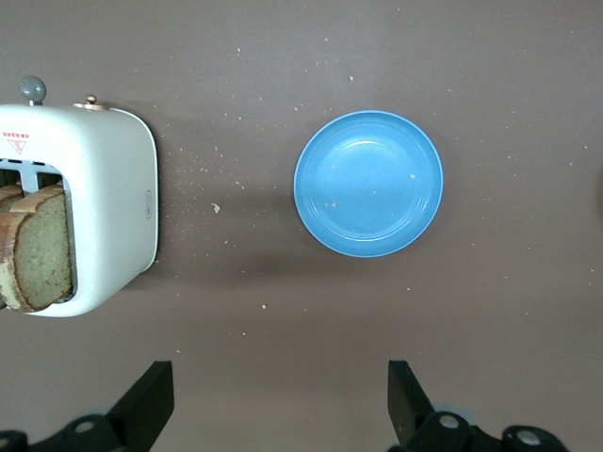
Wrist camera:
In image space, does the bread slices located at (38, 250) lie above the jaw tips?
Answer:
yes
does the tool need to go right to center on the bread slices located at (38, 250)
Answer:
no
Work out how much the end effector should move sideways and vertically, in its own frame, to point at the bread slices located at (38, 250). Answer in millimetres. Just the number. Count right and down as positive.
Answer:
[-233, -29]
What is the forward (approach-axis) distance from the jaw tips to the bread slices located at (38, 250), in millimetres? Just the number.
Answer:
168
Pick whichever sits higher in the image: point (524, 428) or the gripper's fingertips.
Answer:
the gripper's fingertips
